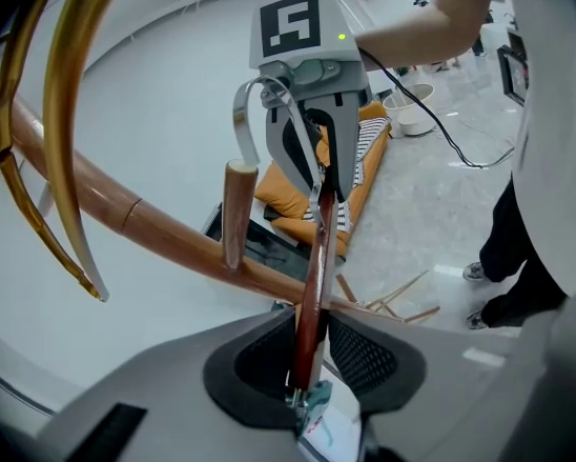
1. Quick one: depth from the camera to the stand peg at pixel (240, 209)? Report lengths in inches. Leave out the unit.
3.5
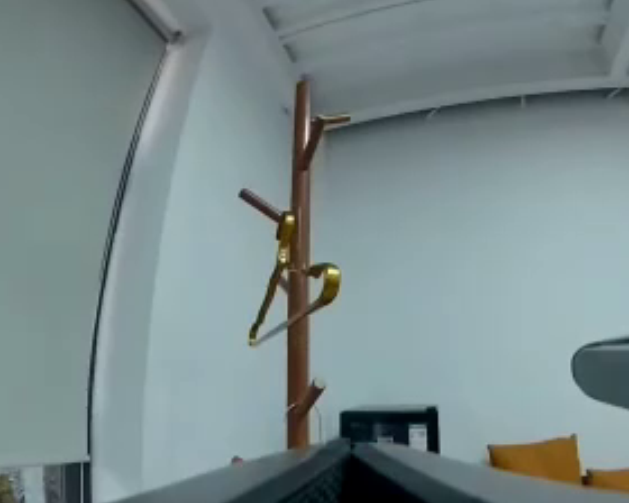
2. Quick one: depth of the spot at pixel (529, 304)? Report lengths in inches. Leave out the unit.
57.1
